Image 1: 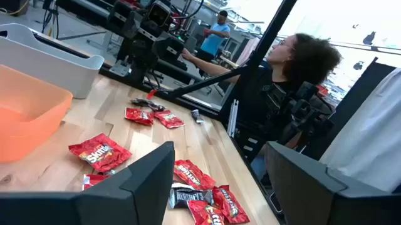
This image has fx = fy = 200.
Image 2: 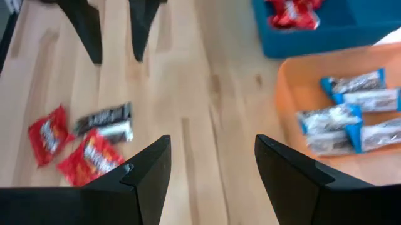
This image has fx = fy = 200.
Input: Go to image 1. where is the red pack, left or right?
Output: Left.
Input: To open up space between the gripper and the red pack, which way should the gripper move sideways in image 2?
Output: Right.
